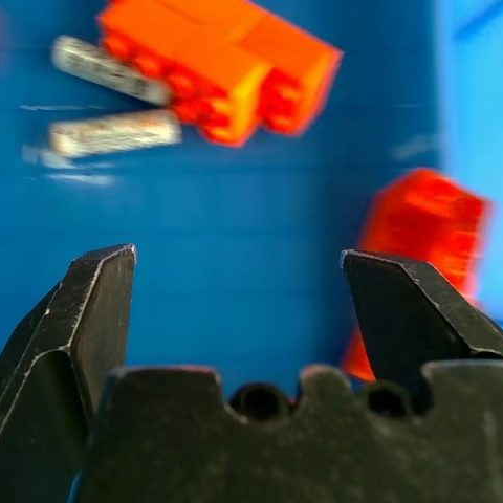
### Is the printed battery at <154, 128> small enough across to fit a 2.6 centimetres opening? Answer yes or no.
yes

### How far into the scene is the printed battery at <154, 128>, counting from the camera?
I'd say 16.6 centimetres.

### In the real world, how long is the printed battery at <154, 128>?
Approximately 5.3 centimetres.

